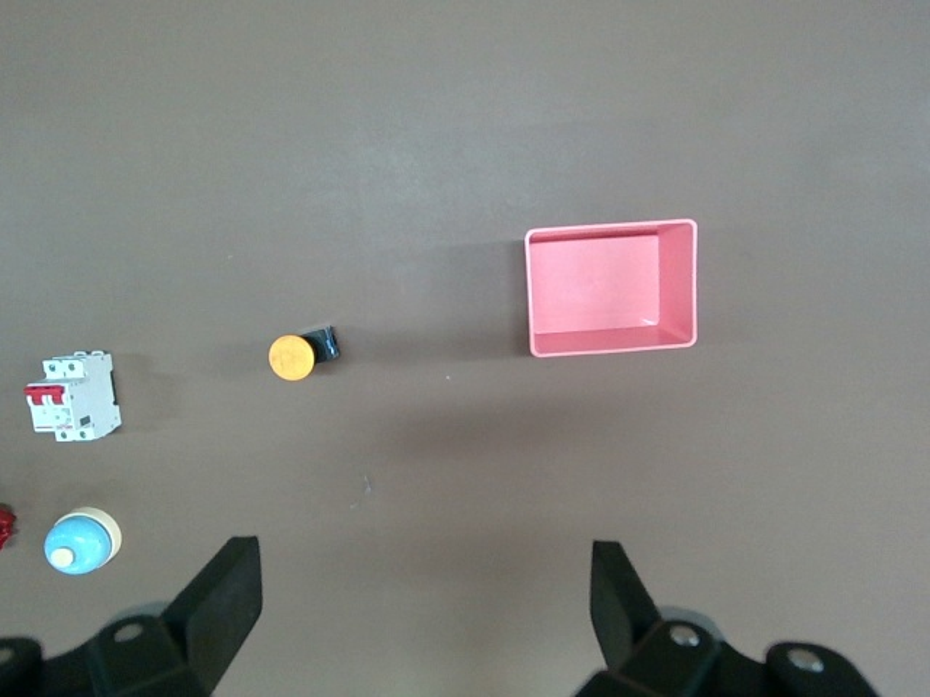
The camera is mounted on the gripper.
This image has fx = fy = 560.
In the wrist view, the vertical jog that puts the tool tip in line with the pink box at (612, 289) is 2.9 inches up.
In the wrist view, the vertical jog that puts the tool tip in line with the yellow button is 0.6 inches up.
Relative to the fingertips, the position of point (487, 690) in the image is lower.
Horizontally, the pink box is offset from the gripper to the right.
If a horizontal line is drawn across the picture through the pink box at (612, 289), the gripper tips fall below it.
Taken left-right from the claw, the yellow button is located 5.3 inches to the left.
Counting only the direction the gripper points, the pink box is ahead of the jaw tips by 15.5 inches.
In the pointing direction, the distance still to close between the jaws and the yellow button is 12.4 inches.
